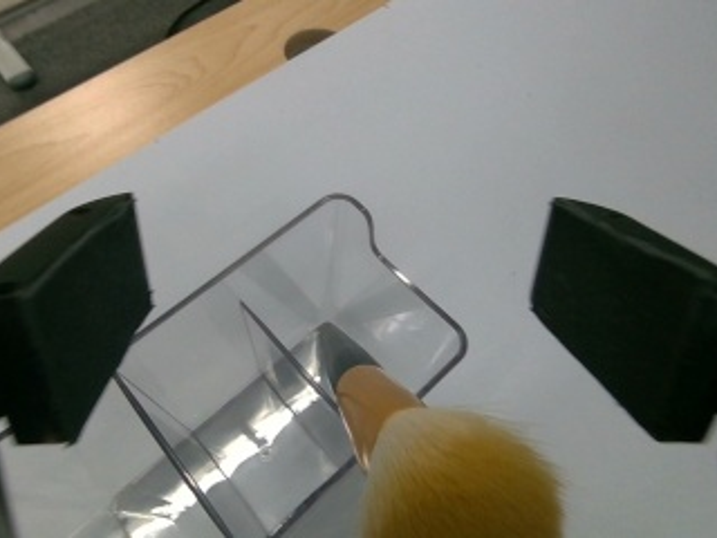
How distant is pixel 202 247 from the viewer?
0.25 meters

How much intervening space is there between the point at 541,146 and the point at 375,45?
0.13m

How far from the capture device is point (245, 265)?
136mm

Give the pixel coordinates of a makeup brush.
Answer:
(422, 447)

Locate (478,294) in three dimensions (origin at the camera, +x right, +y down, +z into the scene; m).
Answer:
(0.060, 0.013, 0.253)

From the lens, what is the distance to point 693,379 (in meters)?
0.07

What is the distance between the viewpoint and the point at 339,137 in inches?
11.66

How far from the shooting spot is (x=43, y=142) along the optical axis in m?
0.30

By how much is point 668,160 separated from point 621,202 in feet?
0.16

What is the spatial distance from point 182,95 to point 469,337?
0.25 metres

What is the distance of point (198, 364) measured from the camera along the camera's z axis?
160mm

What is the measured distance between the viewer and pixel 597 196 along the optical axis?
0.29m

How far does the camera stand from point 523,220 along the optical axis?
27.8 centimetres

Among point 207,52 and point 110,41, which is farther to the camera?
point 110,41

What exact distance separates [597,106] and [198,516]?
0.33 m

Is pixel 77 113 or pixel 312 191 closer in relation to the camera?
pixel 312 191

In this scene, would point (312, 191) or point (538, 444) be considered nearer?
point (538, 444)

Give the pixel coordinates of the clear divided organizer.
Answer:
[287,379]

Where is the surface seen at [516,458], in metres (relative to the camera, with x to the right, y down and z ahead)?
(0.020, 0.025, 0.066)
